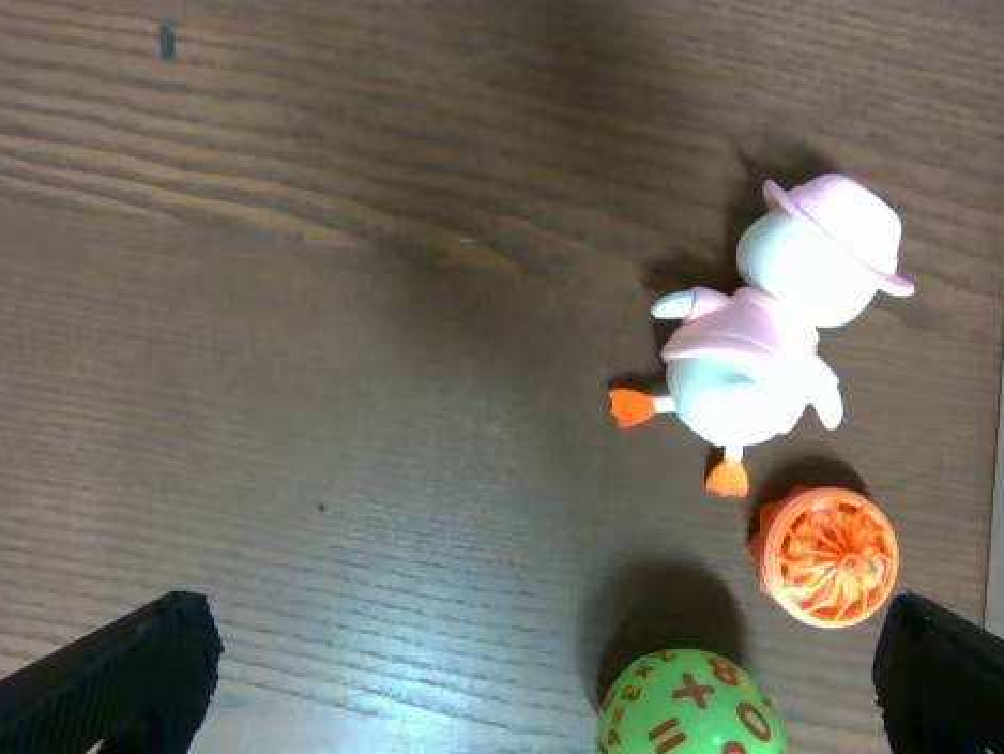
<question>Scanning upward from the bottom edge of the image, which of the duck or the green ball do you hit first?</question>
<answer>the green ball</answer>
<question>To group a napkin with the green ball, which side of the photo, right or left, should it be placed on?</question>
<answer>right</answer>
